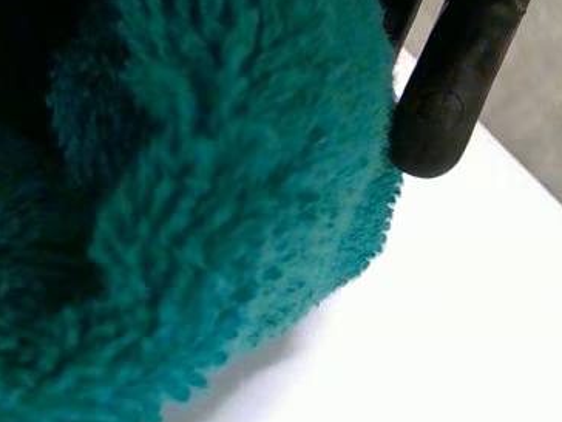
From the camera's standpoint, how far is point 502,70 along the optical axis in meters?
0.611

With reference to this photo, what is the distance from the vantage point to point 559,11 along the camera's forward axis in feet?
1.900

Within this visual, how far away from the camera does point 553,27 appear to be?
1.910 ft

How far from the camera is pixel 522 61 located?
0.600 metres
